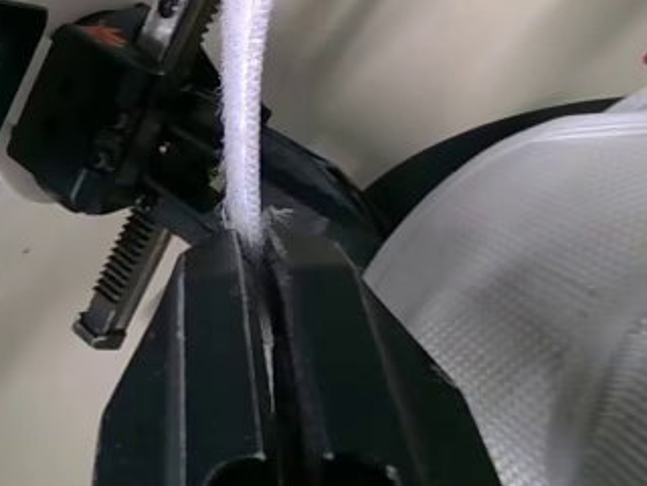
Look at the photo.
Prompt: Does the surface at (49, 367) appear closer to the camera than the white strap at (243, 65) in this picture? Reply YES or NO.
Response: NO

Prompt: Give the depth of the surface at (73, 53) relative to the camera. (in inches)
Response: Around 6.6 in.

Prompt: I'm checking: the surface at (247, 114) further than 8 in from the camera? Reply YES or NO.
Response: NO

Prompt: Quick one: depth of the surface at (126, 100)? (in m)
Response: Its depth is about 0.169 m.

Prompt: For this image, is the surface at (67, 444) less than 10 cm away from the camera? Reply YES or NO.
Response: NO

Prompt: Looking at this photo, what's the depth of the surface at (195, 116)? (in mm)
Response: I'd estimate 182 mm.

